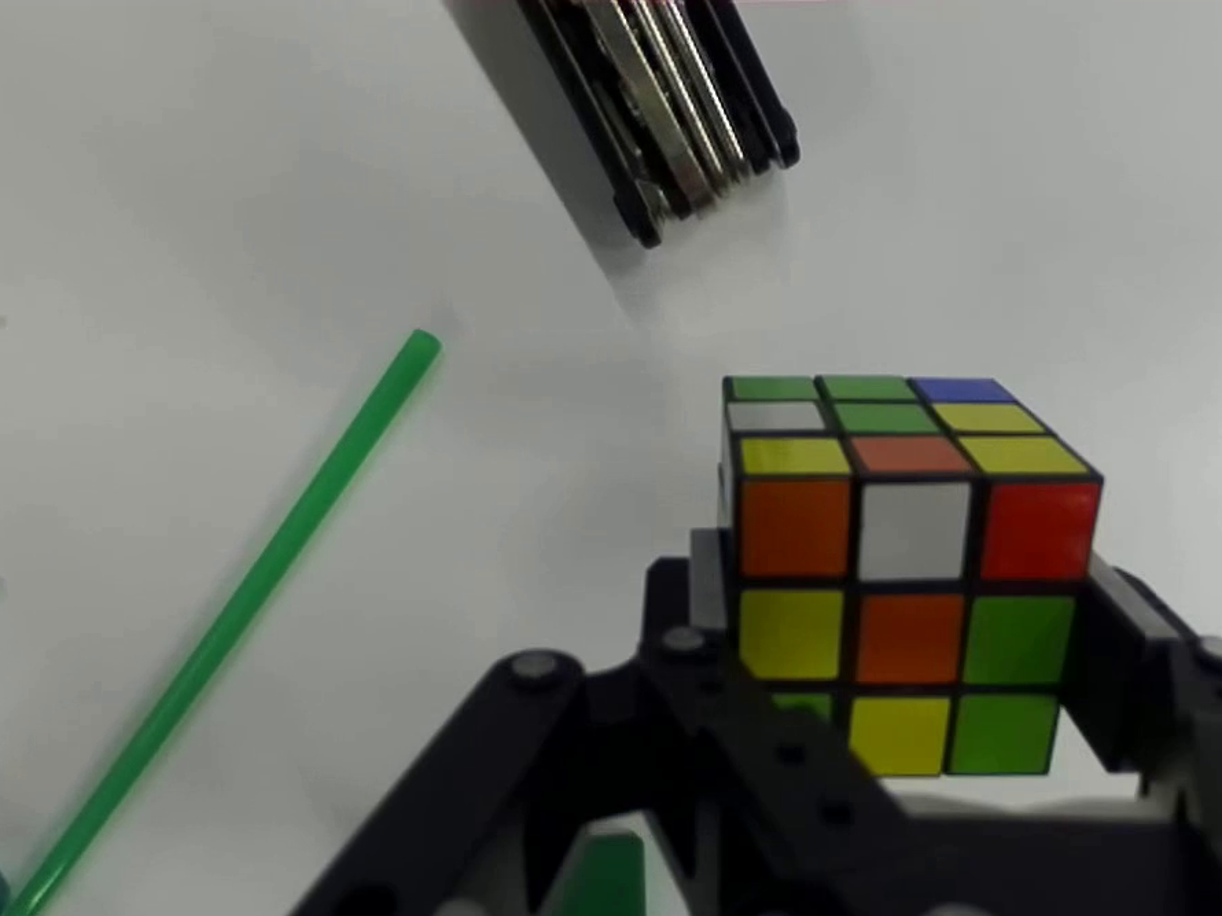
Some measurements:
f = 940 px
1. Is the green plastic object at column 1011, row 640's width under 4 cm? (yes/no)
Yes
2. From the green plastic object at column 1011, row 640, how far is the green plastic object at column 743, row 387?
approx 6.9 cm
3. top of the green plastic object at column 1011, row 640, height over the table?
It reaches 12.0 cm.
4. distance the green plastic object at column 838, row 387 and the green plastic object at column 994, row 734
Roughly 7.0 cm.
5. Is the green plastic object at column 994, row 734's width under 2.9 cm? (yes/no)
Yes
